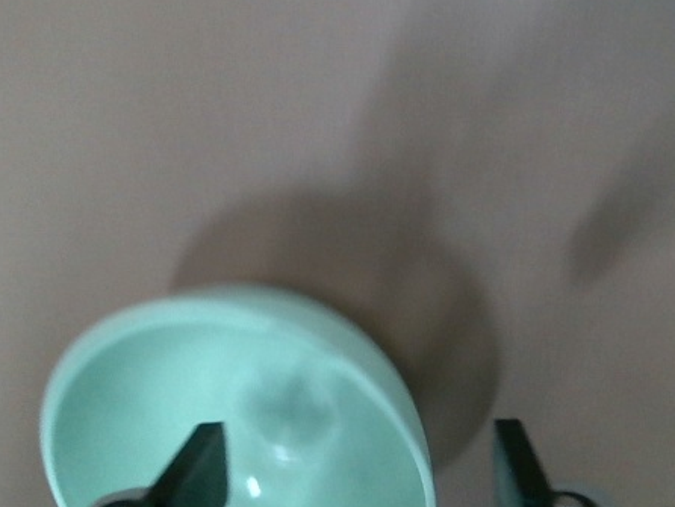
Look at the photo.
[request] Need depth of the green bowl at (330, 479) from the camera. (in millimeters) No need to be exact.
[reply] 228mm.
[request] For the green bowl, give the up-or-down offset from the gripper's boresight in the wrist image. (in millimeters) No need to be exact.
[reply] Down by 47mm.
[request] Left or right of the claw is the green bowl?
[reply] Left.
